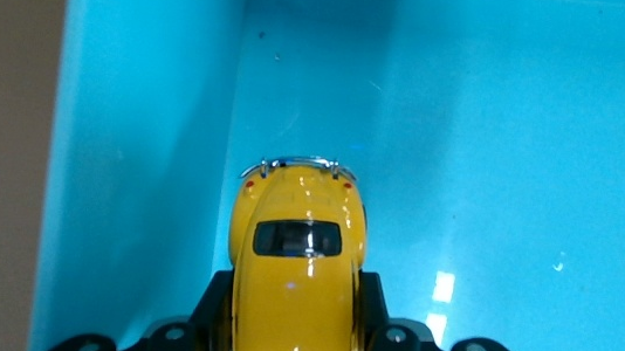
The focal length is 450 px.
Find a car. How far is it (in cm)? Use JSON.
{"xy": [296, 243], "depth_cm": 13.3}
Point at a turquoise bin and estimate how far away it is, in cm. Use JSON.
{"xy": [465, 26], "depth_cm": 19.6}
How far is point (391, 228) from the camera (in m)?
0.20
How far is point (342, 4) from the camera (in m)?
0.20
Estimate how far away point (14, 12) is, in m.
0.21
